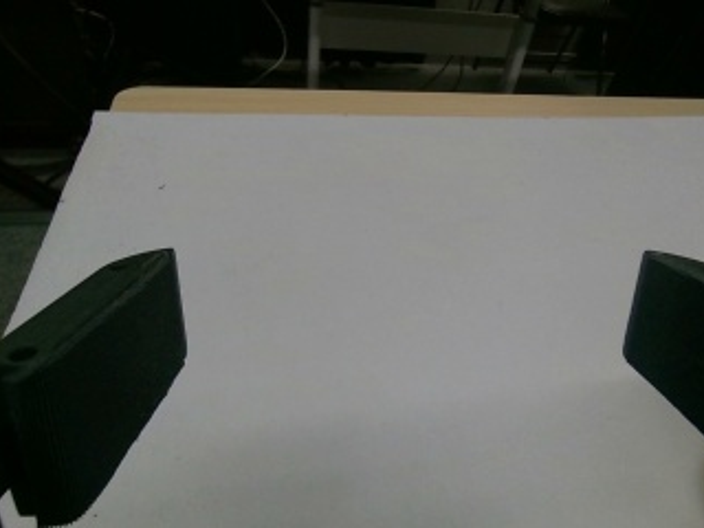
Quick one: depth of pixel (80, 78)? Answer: Pixel (80, 78) sits about 47.1 in away.
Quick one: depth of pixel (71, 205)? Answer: Pixel (71, 205) sits about 11.7 in away.
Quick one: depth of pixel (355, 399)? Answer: Pixel (355, 399) sits about 8.7 in away.
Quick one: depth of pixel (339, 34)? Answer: Pixel (339, 34) sits about 59.2 in away.
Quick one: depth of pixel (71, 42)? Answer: Pixel (71, 42) sits about 45.1 in away.
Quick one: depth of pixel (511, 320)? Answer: Pixel (511, 320) sits about 10.4 in away.
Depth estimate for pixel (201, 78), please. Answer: That's 63.5 in.
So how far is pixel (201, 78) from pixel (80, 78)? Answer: That's roughly 18.8 in.
